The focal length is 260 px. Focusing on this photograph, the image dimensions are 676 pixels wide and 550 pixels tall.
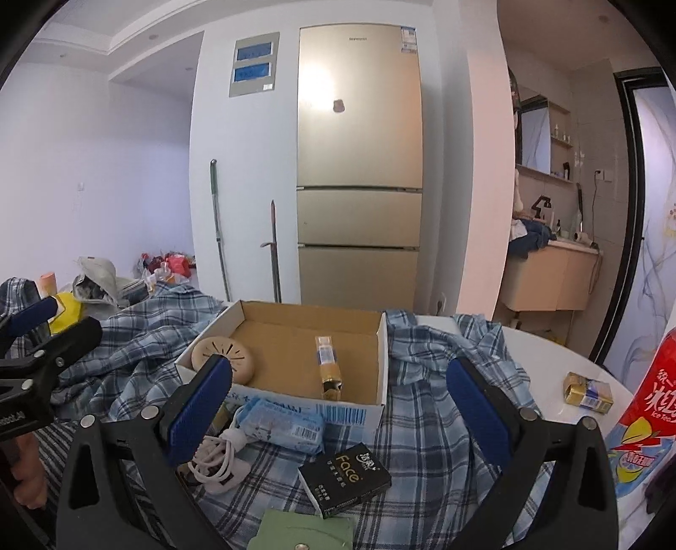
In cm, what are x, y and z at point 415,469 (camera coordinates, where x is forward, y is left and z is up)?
(18.1, -7.0, -16.8)

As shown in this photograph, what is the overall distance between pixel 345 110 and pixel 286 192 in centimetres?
73.5

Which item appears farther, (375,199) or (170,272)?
(170,272)

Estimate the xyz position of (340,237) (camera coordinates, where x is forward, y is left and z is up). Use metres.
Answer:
(1.071, -0.015, 0.185)

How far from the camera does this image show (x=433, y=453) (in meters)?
0.196

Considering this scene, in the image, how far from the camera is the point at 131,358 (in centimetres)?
26.2

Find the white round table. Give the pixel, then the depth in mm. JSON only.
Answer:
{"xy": [545, 360], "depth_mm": 310}

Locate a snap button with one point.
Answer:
[302, 546]

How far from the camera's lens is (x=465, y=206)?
110.4cm

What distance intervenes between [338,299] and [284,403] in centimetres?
93.6

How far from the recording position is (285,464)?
189 millimetres

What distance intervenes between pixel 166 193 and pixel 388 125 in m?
2.951

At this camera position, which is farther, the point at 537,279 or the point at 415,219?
the point at 537,279

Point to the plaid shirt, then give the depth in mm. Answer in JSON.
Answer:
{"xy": [427, 406], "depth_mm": 250}

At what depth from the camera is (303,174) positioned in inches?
39.18

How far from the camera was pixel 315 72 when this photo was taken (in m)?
0.828

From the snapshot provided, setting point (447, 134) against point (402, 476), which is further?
point (447, 134)

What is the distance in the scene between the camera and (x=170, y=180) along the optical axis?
2620mm

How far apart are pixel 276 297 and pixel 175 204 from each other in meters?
2.508

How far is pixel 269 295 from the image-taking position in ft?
5.796
